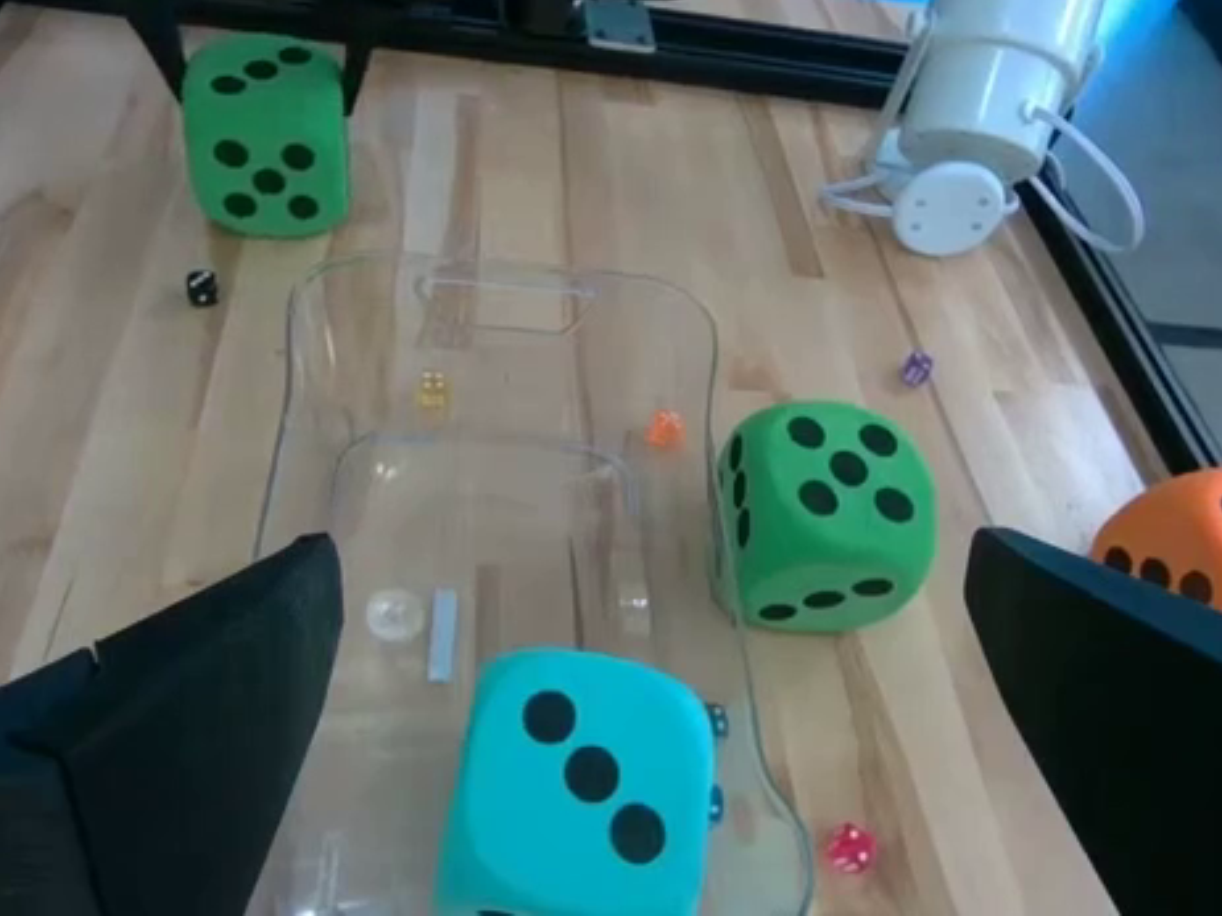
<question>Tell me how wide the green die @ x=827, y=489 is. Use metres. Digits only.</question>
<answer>0.088</answer>
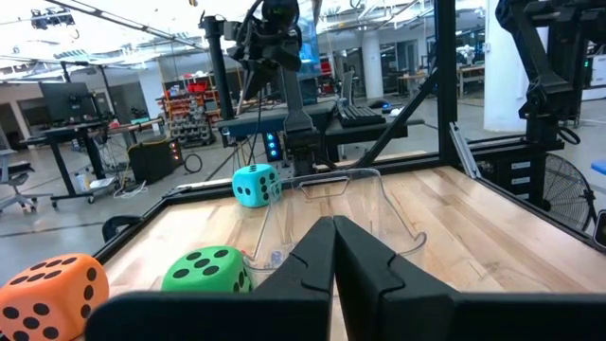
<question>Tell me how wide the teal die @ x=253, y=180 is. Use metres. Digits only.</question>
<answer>0.090</answer>
